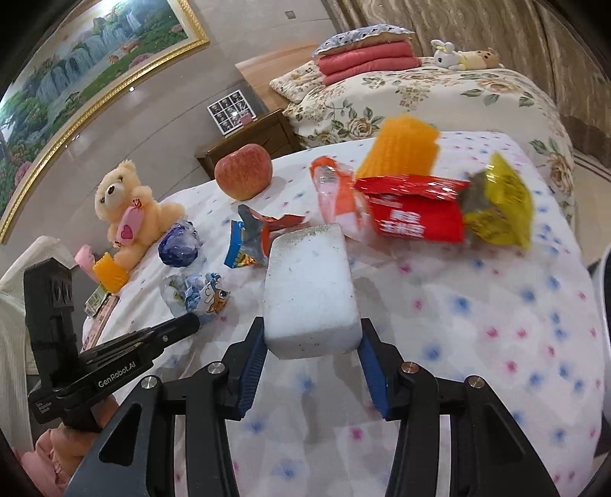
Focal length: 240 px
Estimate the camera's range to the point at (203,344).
Estimated at 18.3 cm.

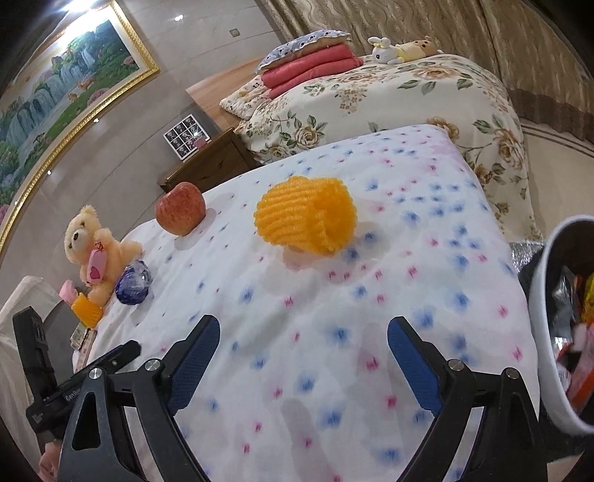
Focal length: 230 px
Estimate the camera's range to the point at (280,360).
Estimated at 13.9 cm.

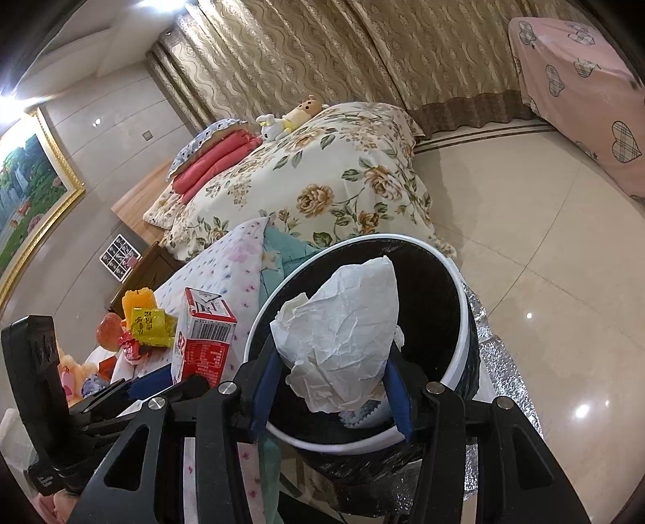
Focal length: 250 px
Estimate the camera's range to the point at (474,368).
Estimated at 14.2 cm.

